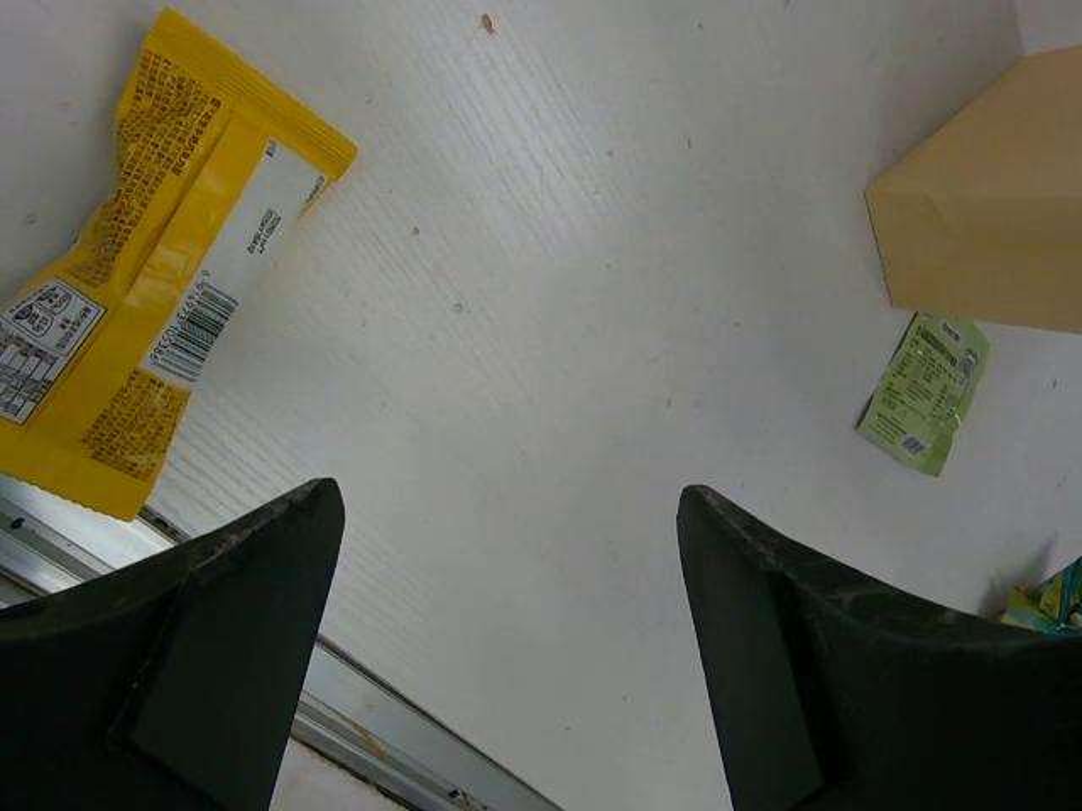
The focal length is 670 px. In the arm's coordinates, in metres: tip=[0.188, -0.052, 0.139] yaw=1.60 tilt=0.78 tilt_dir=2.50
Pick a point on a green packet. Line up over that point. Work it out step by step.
Green packet: pixel (922, 397)
Where the gripper would land: (346, 372)
Offset right in the picture ≈ 0.357 m
Offset up in the picture ≈ -0.057 m
Picture right, in the arm's axes = (cos(yaw), sin(yaw)) = (cos(1.60), sin(1.60)) = (-0.029, 1.000)
Picture up, in the arm's axes = (-sin(yaw), cos(yaw)) = (-1.000, -0.029)
Move = offset right * picture right + offset up * picture up = 0.357 * (-0.029, 1.000) + (-0.057) * (-1.000, -0.029) = (0.047, 0.359) m
Target = tip + move = (0.188, -0.052) + (0.047, 0.359) = (0.235, 0.307) m
Length of the move = sqrt(0.047^2 + 0.359^2) = 0.362 m
Lined up to begin with (within 0.02 m)? 0.362 >= 0.02, so no
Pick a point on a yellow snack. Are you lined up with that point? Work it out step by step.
Yellow snack: pixel (107, 338)
Where the gripper would land: (346, 372)
Offset right in the picture ≈ -0.074 m
Offset up in the picture ≈ 0.027 m
Picture right, in the arm's axes = (cos(yaw), sin(yaw)) = (cos(1.60), sin(1.60)) = (-0.029, 1.000)
Picture up, in the arm's axes = (-sin(yaw), cos(yaw)) = (-1.000, -0.029)
Move = offset right * picture right + offset up * picture up = -0.074 * (-0.029, 1.000) + 0.027 * (-1.000, -0.029) = (-0.025, -0.075) m
Target = tip + move = (0.188, -0.052) + (-0.025, -0.075) = (0.163, -0.127) m
Length of the move = sqrt((-0.025)^2 + (-0.075)^2) = 0.079 m
Lined up (within 0.02 m)? 0.079 >= 0.02, so no
